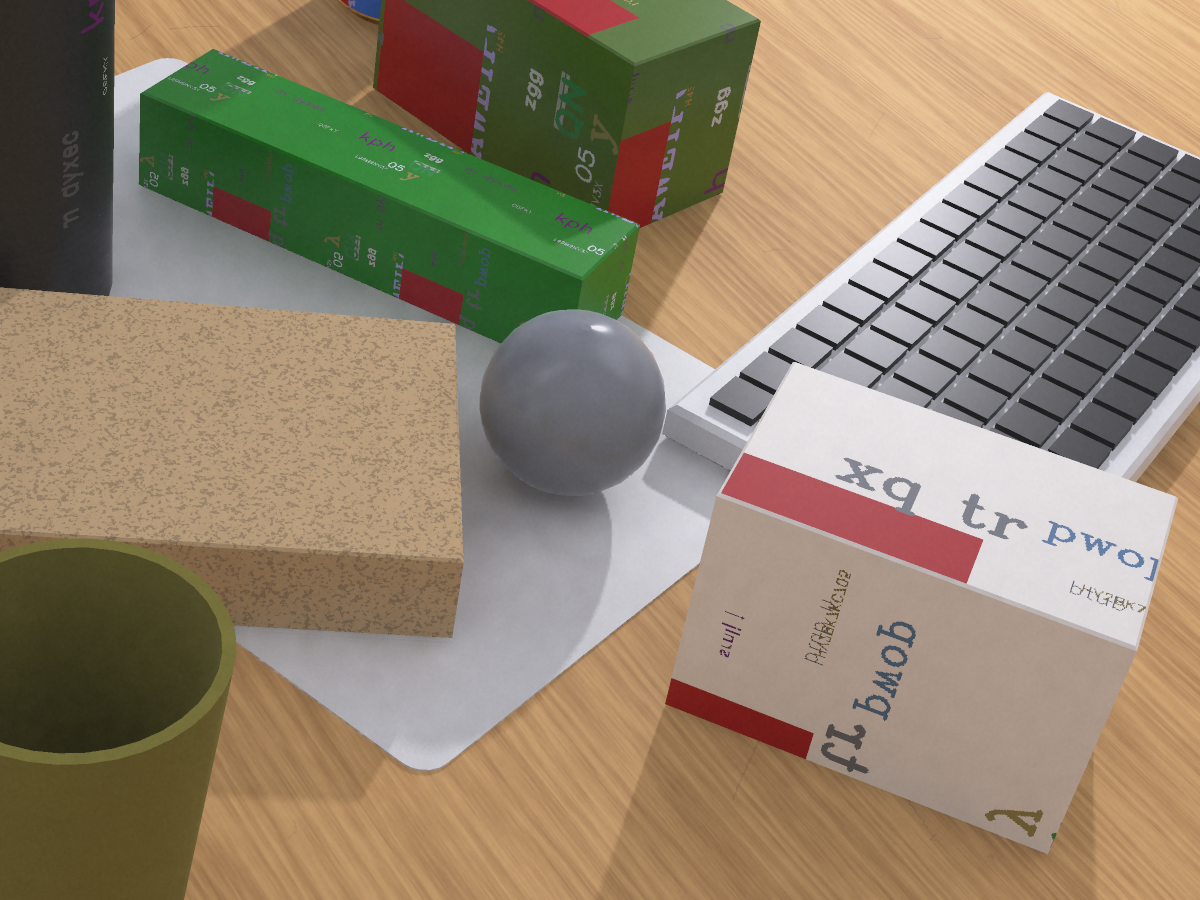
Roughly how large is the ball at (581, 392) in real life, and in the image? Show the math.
Real size ≈ 5.5 cm
Edge pixels: (507, 468), (638, 336)
Size in the image = √((638 − 507)² + (468 − 336)²) = 186 px
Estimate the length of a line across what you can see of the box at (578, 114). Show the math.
Real size ≈ 12.8 cm
Edge pixels: (412, 114), (739, 114)
Size in the image = 739 − 412 = 327 px
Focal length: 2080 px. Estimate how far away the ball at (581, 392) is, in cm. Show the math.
Depth = focal length × real size / size in the image = 2080 × 5.5 / 186 = 61.5 cm
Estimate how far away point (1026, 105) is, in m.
0.893
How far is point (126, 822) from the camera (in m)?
0.431
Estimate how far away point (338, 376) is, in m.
0.623
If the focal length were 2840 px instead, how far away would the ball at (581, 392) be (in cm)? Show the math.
Depth = focal length × real size / size in the image = 2840 × 5.5 / 186 = 84.0 cm
